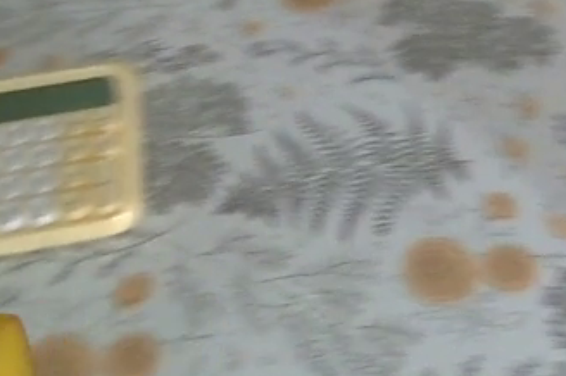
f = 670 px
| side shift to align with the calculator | left by 197 mm |
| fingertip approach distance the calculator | 279 mm |
